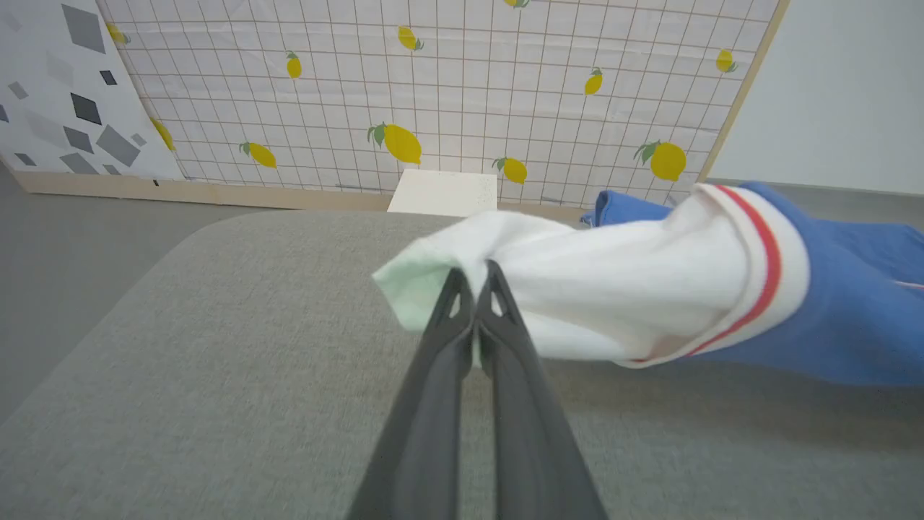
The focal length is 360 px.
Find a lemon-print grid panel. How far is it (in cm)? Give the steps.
Position in the image: (447, 94)
Endpoints: (145, 104), (735, 104)
Size in the image = 735 - 145 = 590 px
True size ≈ 117.4 cm
Distance from the camera = focal length × true size / size in the image = 360 × 117.4 / 590 = 71.6 cm
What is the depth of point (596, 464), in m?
0.16
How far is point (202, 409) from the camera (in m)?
0.18
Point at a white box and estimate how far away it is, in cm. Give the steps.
Position in the image: (442, 193)
Endpoints: (395, 190), (498, 197)
Size in the image = √((498 - 395)² + (197 - 190)²) = 103 px
True size ≈ 20.6 cm
Distance from the camera = focal length × true size / size in the image = 360 × 20.6 / 103 = 72.0 cm
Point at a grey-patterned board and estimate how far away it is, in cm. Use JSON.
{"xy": [66, 102], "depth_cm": 71.9}
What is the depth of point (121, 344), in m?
0.21
